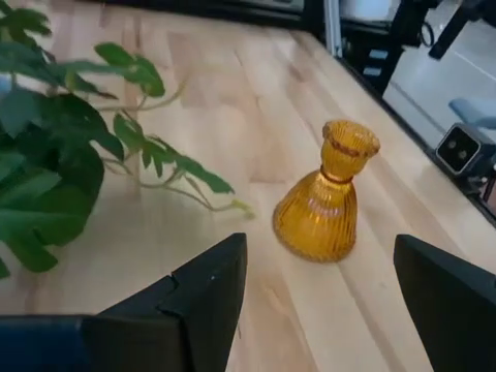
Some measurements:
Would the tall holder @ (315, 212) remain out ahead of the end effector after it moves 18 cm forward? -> Nope.
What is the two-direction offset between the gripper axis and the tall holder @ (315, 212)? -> 0.6 cm to the right / 4.2 cm down.
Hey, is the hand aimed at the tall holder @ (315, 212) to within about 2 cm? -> Nope.
